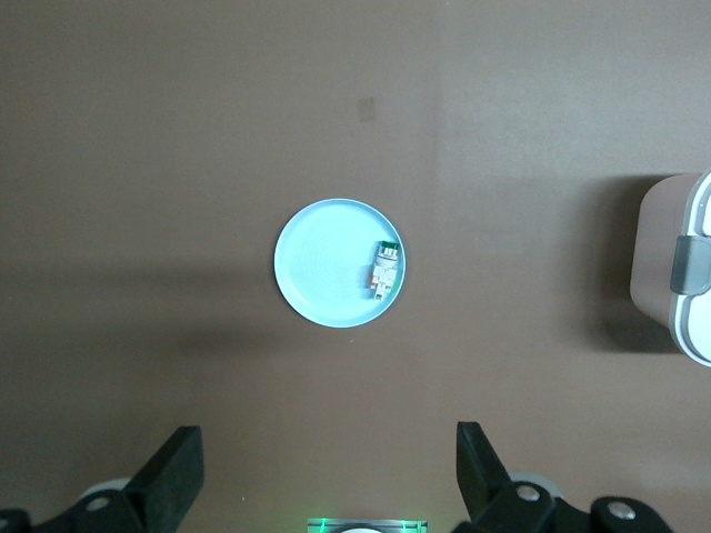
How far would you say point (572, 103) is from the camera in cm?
57.4

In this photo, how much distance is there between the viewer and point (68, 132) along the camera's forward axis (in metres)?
0.60

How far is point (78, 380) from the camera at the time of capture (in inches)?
26.53

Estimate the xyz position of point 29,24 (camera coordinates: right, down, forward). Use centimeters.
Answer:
(-44.5, -33.2, 57.8)

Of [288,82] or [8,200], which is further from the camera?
[8,200]

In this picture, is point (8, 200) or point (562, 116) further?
point (8, 200)

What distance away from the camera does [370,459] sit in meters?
0.68

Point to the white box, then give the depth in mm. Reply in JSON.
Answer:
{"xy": [693, 279], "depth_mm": 459}

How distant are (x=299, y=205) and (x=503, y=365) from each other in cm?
38.5

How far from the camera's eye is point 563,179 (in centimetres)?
59.3

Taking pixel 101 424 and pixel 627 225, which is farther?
pixel 101 424

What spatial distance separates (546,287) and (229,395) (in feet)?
1.66

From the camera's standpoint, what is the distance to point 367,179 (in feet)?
1.97

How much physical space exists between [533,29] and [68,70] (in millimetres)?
631

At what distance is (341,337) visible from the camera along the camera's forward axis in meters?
0.65

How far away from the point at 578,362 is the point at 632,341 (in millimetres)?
84

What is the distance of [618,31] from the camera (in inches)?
21.86

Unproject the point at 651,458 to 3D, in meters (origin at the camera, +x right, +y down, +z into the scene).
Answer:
(0.456, 0.292, 0.666)

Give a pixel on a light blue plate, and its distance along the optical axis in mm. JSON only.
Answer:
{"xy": [321, 268], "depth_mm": 624}
